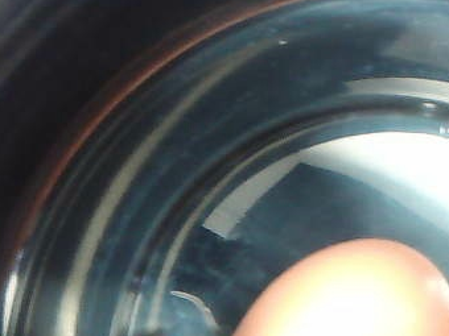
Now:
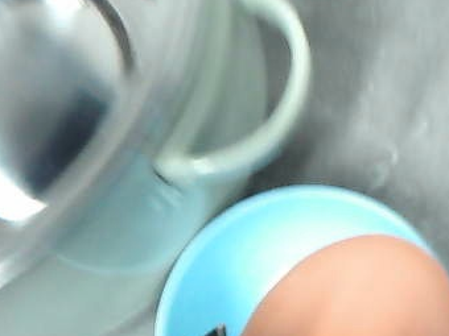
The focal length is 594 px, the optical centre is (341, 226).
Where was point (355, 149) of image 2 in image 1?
out of view
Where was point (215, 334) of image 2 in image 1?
on the gripper
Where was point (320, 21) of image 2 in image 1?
out of view
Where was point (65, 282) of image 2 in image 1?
out of view
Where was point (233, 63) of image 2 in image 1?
out of view
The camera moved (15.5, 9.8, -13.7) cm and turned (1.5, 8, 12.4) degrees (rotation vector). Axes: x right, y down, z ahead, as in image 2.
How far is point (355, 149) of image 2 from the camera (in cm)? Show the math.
In image 1: out of view, so can't triangulate
Depth by eye ≈ 30.7 cm
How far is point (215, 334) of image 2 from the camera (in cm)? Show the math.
In image 1: it moves with the camera, so can't triangulate
Depth by eye ≈ 12.3 cm
